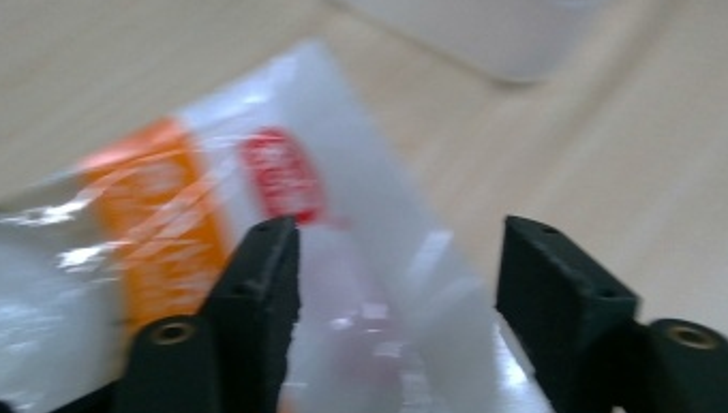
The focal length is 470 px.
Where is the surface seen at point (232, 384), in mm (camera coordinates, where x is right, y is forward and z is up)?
(-21, 73, -28)

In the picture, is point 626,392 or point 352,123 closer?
point 626,392

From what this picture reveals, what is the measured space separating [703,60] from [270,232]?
0.224 metres

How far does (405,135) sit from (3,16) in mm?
231

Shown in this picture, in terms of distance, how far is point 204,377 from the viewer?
0.190 ft

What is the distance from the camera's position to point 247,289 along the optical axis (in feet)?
0.242

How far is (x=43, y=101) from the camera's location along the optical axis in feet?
0.733

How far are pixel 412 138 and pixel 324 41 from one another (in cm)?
7.1

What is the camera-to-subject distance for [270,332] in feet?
0.246

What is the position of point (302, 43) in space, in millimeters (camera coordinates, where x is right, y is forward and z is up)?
(-30, 232, 80)

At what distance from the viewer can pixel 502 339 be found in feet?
0.534

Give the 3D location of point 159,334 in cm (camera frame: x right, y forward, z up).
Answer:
(-3.0, 6.7, -1.9)

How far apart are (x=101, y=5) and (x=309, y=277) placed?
7.79 inches

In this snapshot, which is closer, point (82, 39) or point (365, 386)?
point (365, 386)

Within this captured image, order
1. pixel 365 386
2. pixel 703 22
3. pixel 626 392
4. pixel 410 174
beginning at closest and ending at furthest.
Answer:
pixel 626 392
pixel 365 386
pixel 410 174
pixel 703 22

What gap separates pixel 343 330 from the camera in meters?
0.166

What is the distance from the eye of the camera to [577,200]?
7.34 inches

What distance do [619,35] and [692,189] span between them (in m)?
0.085

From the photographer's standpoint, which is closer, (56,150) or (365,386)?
(365,386)

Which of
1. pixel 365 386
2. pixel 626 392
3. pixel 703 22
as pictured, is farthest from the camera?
pixel 703 22

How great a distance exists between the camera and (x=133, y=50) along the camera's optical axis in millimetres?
236

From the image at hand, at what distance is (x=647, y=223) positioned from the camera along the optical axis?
0.180 metres

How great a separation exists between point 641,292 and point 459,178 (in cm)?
7.9
